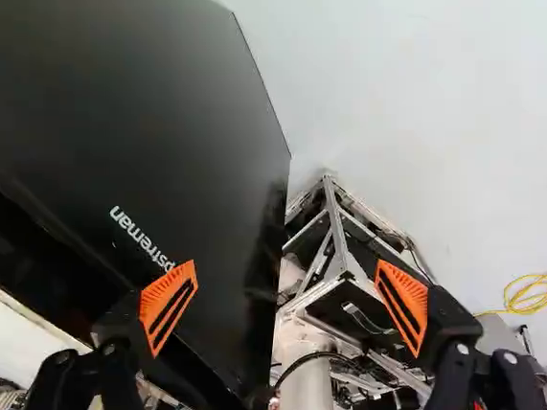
Work out which of the point at (133,362) and the point at (503,216) is closer to the camera.
point at (133,362)
Which of these is closer to the viewer: the point at (463,282) or the point at (412,251)?
point at (412,251)
What is the depth value of the point at (443,245), in cm? Leave out the unit.
102.2
What's the length of the vector from the point at (443,245) to the point at (133,362), in cm? Leave out the unit.
126.0
I need to know: is the point at (439,212) nearer the camera than the point at (330,74) is?
no
What's the distance between the point at (412,251) and the point at (463,282), in cm? Leave out the unit.
58.0
